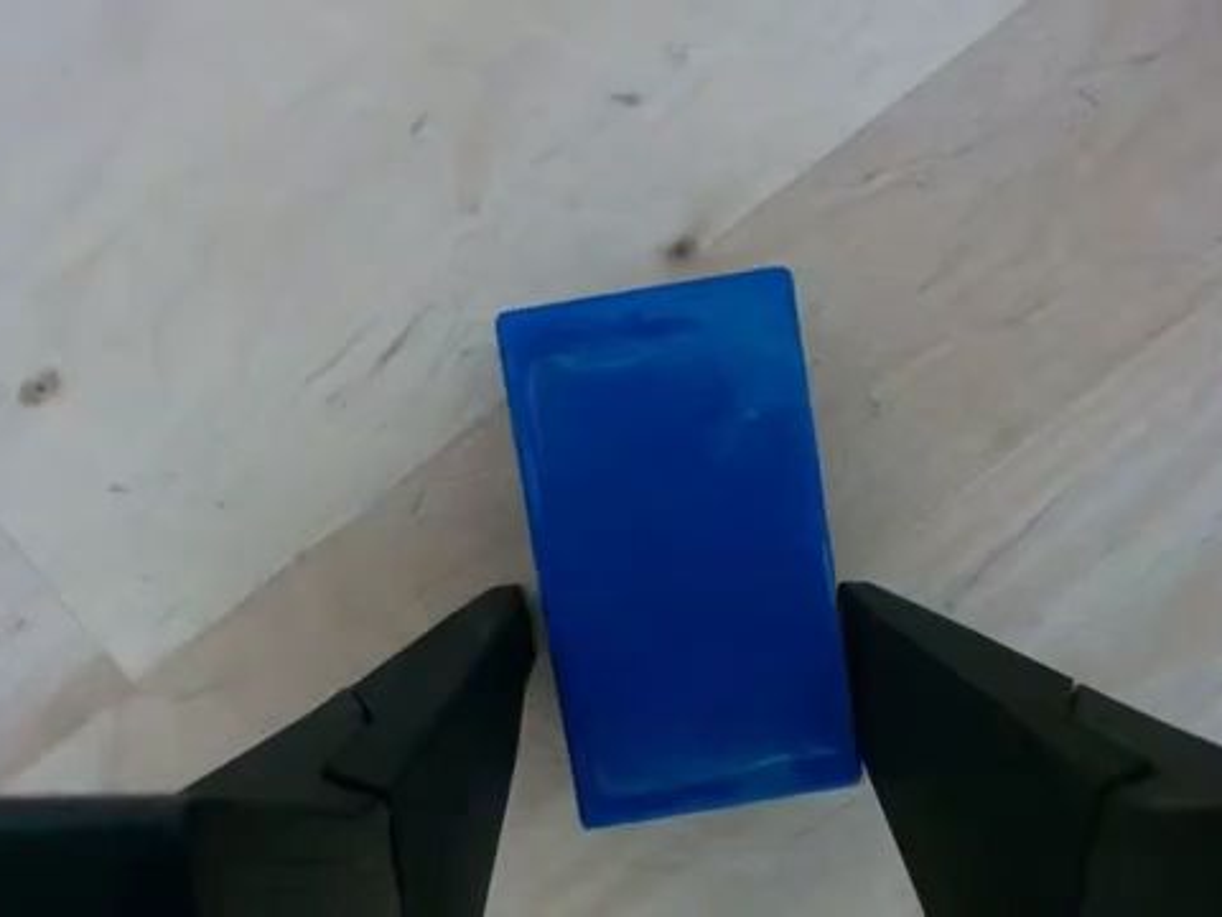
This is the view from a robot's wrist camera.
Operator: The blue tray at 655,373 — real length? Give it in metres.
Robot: 0.062 metres
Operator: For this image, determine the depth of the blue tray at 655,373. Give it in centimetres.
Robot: 9.7 centimetres
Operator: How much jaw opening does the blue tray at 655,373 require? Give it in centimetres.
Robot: 3.4 centimetres
